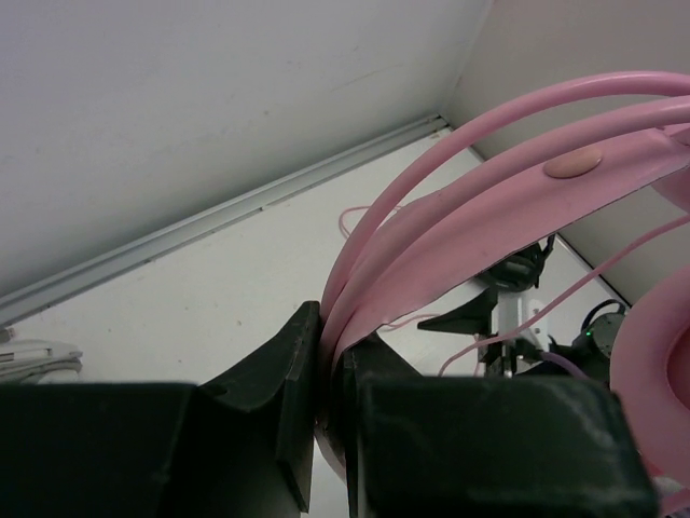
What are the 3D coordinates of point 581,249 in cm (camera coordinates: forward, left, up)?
(93.1, -52.0, 3.3)

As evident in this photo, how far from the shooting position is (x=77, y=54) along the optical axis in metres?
0.437

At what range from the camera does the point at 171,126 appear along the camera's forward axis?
0.582 meters

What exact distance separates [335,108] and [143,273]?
0.439 m

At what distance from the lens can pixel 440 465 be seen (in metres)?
0.030

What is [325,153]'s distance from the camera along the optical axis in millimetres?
864

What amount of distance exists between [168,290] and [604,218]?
33.02 inches

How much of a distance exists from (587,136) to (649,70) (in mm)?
785

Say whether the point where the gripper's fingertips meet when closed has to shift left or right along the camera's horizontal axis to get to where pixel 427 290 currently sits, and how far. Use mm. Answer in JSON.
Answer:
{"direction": "right", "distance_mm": 25}

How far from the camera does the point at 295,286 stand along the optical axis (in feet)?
2.264

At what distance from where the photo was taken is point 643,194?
0.775 meters

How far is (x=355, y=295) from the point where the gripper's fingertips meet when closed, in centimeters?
4.3

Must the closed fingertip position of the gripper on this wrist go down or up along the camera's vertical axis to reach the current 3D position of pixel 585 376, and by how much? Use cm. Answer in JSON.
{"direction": "down", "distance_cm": 9.2}

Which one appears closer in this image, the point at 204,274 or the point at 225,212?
the point at 204,274

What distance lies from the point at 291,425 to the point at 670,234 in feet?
3.041

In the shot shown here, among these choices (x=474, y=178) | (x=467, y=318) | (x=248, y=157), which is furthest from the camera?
(x=248, y=157)

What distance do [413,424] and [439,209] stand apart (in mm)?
74

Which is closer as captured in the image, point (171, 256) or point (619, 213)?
point (171, 256)

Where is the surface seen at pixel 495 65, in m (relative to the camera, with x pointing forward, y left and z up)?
(0.874, -0.308, 0.417)

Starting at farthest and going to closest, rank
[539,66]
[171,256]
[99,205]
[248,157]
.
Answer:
1. [539,66]
2. [248,157]
3. [171,256]
4. [99,205]

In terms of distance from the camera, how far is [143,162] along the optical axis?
0.600 metres

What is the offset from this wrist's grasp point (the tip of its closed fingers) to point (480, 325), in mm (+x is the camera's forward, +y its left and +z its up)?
(359, -166, -57)

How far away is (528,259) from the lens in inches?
29.25

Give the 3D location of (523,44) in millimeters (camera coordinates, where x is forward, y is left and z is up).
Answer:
(807, -340, 425)

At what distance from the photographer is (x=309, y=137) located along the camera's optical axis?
2.600ft

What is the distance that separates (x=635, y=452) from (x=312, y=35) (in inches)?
26.79

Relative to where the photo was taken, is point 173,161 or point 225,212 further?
point 225,212
